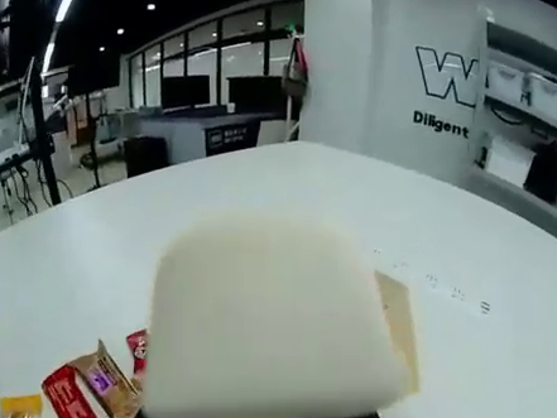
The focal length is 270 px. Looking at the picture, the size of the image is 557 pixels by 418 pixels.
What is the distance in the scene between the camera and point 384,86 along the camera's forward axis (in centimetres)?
217.1

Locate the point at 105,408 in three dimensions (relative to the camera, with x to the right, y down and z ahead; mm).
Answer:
(-116, 132, 113)

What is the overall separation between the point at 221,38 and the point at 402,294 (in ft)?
14.715

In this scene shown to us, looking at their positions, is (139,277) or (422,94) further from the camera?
(422,94)

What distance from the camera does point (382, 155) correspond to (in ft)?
7.835

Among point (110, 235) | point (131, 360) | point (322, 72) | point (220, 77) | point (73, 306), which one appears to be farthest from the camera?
point (220, 77)

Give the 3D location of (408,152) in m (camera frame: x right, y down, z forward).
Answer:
(1.203, -0.555, 2.239)

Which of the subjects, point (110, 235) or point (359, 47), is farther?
point (359, 47)

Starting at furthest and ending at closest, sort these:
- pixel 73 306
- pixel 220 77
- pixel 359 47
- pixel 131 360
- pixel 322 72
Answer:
1. pixel 220 77
2. pixel 322 72
3. pixel 359 47
4. pixel 73 306
5. pixel 131 360

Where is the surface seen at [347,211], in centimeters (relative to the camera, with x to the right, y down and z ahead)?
(12.1, 0.3, 45.7)

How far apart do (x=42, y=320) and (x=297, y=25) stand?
374.5 centimetres

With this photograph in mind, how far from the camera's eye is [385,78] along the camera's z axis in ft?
7.026

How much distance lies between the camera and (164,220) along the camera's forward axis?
388 mm

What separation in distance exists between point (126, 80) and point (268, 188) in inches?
231.93

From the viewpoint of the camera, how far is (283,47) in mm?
3105

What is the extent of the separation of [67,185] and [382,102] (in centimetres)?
373.6

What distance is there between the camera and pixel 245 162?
2.291ft

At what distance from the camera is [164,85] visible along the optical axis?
7.475 ft

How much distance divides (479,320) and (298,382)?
0.298 m

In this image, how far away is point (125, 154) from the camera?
2330 mm

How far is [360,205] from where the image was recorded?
48.7 cm

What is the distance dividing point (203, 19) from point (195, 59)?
780 millimetres

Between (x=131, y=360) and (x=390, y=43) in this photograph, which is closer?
(x=131, y=360)
